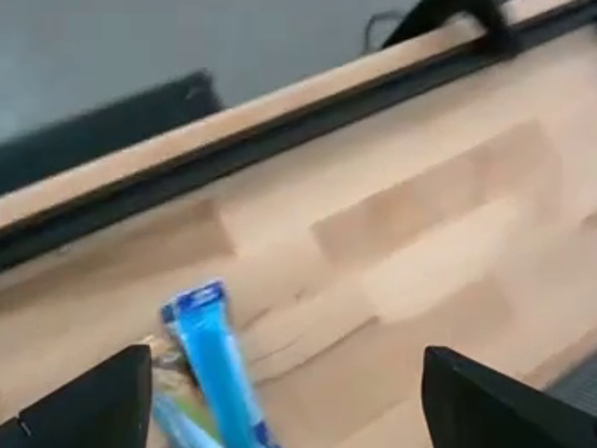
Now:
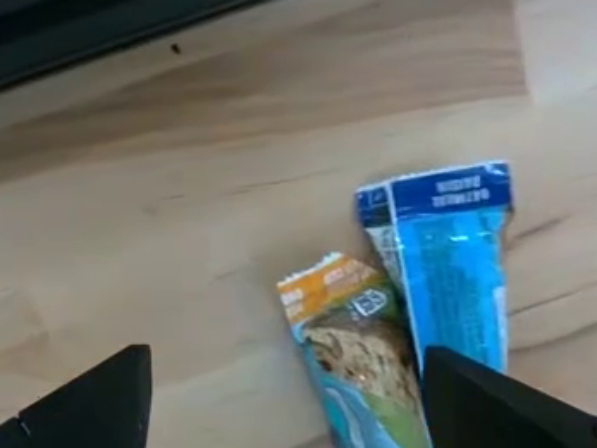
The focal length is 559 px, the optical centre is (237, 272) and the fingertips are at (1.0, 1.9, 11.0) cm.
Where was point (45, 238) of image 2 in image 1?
[3, 350]
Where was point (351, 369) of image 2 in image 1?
[163, 387]
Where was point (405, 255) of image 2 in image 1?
[185, 334]
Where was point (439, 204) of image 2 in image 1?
[195, 305]
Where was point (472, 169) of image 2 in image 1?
[208, 285]
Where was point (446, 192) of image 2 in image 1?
[197, 298]
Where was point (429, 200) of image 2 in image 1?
[190, 304]
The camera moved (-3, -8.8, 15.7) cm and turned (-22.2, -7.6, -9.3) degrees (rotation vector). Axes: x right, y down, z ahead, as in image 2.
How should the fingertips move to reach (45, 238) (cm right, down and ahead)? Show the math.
Same point in image 1: (3, 350)
Lens distortion: small
Without the rotation = (3, 350) rotated by (22.2, 7.6, 9.3) degrees = (89, 99)
Parallax in y = 99 - 238 = -139 px
Pixels from centre = 99 - 272 = -173 px
Depth = (focal length * move down - pixels from centre * move ahead) / parallax = (559 * (-8.8) - (-173) * 15.7) / (-139) = (-4919.2 - (-2716.1)) / (-139) = -2203.1 / (-139) = 15.8 cm
Right of the camera = (x - centre x) * depth / focal length = (45 - 237) * 15.8 / 559 = -5.4 cm
Down from the camera = (y - centre y) * depth / focal length = (238 - 272) * 15.8 / 559 = -1.0 cm
From the fingertips = (right, down, depth) - fingertips = (-5.4, -1.0, 15.8) - (1.0, 1.9, 11.0) = (-6.4, -2.9, 4.8) cm
Between the fingers? no
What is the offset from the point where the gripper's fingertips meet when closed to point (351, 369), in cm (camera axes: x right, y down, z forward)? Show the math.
Same point in image 1: (163, 387)
Lens distortion: small
Without the rotation = (163, 387) rotated by (22.2, 7.6, 9.3) degrees = (238, 161)
Parallax in y = 161 - 369 = -208 px
Pixels from centre = 161 - 272 = -111 px
Depth = (focal length * move down - pixels from centre * move ahead) / parallax = (559 * (-8.8) - (-111) * 15.7) / (-208) = (-4919.2 - (-1742.7)) / (-208) = -3176.5 / (-208) = 15.3 cm
Right of the camera = (x - centre x) * depth / focal length = (351 - 237) * 15.3 / 559 = 3.1 cm
Down from the camera = (y - centre y) * depth / focal length = (369 - 272) * 15.3 / 559 = 2.7 cm
From the fingertips = (right, down, depth) - fingertips = (3.1, 2.7, 15.3) - (1.0, 1.9, 11.0) = (2.1, 0.8, 4.3) cm
Between the fingers? no
